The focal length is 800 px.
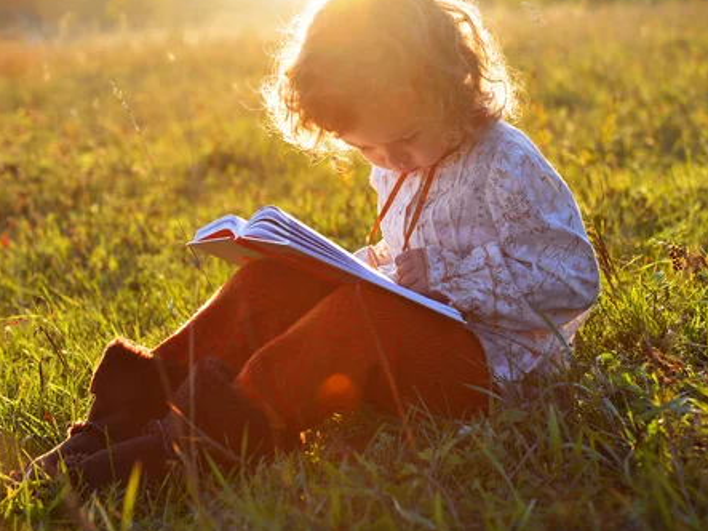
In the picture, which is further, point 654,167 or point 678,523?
point 654,167

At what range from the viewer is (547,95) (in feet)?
23.3

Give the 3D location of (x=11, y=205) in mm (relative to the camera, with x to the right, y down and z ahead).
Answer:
(-2216, -388, 5064)

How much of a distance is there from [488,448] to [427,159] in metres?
0.86

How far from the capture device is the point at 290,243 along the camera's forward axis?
176 centimetres

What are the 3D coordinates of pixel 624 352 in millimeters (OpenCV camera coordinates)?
(754, 243, 2270)

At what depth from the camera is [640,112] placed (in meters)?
5.89

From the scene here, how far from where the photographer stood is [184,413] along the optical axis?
6.15ft

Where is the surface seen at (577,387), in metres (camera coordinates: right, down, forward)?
(0.55, 0.30, 2.01)

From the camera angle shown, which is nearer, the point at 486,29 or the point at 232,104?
the point at 486,29

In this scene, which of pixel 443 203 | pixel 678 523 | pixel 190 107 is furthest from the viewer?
pixel 190 107

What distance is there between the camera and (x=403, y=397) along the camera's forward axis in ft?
6.71

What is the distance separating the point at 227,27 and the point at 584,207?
585 inches

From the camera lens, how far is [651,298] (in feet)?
8.11

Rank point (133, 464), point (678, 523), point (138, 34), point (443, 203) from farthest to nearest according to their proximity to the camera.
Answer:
point (138, 34) > point (443, 203) > point (133, 464) > point (678, 523)

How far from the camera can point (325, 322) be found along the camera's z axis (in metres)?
1.90

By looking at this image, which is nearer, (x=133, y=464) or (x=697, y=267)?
(x=133, y=464)

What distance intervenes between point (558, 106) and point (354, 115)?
525cm

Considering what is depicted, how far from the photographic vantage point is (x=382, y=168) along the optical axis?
8.25 ft

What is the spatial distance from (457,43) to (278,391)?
41.7 inches

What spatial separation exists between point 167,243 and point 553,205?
2310 millimetres

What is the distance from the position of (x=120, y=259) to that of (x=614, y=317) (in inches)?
94.8

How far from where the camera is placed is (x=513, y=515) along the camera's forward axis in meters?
1.48
